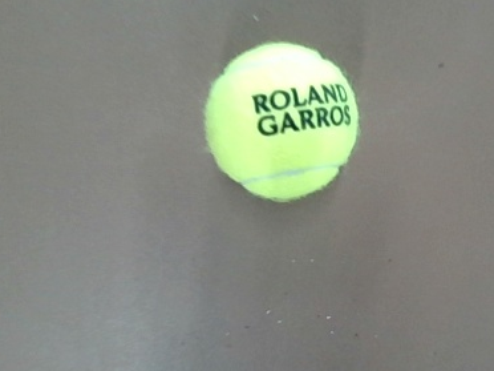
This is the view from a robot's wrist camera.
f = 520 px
The width across the tennis ball works out to 2.6in.
